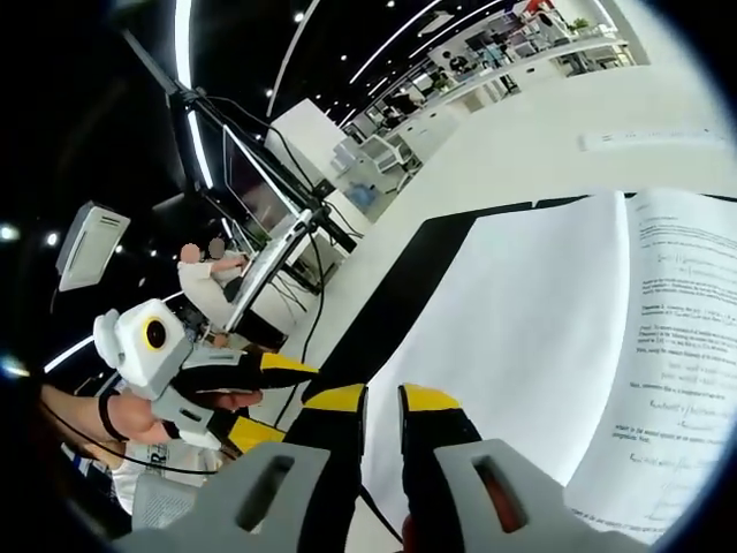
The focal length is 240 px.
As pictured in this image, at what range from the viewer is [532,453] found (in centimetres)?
8.3

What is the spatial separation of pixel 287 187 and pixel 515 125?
1.649 ft

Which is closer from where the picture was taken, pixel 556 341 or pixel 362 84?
pixel 556 341

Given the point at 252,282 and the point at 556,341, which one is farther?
the point at 252,282

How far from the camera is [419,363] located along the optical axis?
0.194 metres

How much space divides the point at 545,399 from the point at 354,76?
5.893 m

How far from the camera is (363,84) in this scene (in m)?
4.008

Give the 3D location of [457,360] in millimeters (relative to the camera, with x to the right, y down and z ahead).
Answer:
(60, 58, 168)

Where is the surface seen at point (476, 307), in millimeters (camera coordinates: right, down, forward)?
(82, 21, 191)

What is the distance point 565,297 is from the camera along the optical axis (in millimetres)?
128

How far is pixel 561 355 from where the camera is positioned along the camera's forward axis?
0.355 ft

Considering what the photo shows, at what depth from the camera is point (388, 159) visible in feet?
9.363

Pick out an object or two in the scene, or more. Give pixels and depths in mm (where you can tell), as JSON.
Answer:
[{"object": "printed page", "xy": [679, 300]}, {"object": "blank page", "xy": [517, 324], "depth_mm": 149}]

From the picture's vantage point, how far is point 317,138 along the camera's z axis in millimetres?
3781

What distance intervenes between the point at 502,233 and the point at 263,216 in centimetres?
55.7

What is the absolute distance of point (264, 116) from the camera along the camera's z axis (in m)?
3.346

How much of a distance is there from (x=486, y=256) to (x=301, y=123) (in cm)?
475.5

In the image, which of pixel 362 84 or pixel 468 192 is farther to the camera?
pixel 362 84
